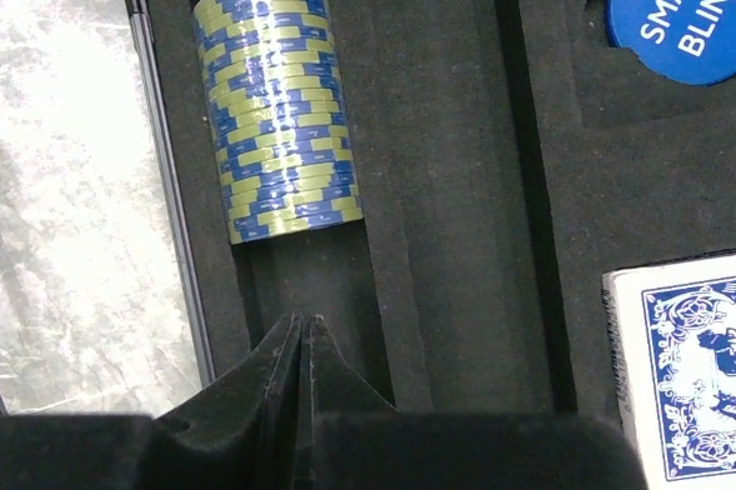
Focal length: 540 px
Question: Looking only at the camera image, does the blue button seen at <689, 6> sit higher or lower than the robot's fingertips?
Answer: higher

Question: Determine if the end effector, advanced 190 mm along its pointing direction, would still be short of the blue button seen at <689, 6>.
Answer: nope

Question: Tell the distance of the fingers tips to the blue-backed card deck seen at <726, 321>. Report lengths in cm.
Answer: approx. 11.5 cm

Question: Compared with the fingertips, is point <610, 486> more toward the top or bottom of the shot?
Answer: bottom

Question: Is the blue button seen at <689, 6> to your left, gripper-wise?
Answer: nope

